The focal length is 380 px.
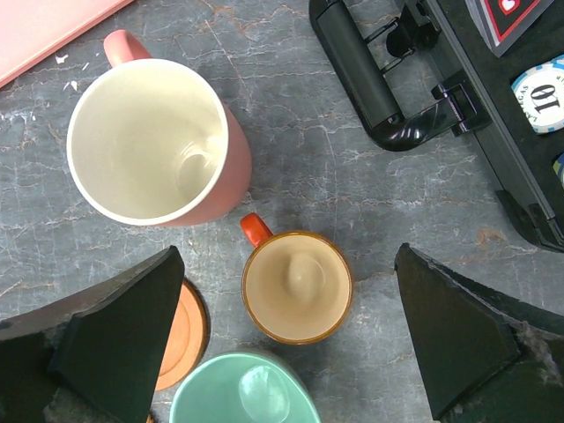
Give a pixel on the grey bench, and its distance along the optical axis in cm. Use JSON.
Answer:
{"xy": [9, 220], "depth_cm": 30.5}

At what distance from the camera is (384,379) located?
26.1 cm

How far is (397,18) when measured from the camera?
9.80 inches

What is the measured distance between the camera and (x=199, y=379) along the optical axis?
0.223m

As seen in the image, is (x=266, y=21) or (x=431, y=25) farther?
(x=266, y=21)

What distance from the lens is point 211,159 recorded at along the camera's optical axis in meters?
0.282

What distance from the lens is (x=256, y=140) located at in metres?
0.284

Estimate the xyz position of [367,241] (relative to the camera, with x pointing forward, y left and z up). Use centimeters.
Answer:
(26.9, -6.0, -2.2)

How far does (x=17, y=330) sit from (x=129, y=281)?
35 mm

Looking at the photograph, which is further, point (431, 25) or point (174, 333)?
point (174, 333)

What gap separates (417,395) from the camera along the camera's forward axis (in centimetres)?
25.8

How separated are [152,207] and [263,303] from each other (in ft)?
0.285

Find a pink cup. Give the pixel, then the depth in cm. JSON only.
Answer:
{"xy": [152, 145], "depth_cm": 24.9}

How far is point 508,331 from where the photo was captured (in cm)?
7.2

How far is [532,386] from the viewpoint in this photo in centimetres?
6.5

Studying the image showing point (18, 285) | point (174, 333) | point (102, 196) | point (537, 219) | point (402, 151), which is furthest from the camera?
point (18, 285)

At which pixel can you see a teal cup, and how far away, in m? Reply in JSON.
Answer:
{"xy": [240, 392], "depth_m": 0.269}

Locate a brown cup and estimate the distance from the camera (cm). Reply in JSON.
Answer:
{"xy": [298, 286], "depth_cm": 26.8}

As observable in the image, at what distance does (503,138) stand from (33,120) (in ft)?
1.115

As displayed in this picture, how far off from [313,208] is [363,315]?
8.4cm

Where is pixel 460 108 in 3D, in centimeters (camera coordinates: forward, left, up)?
(22.3, -10.6, 6.1)
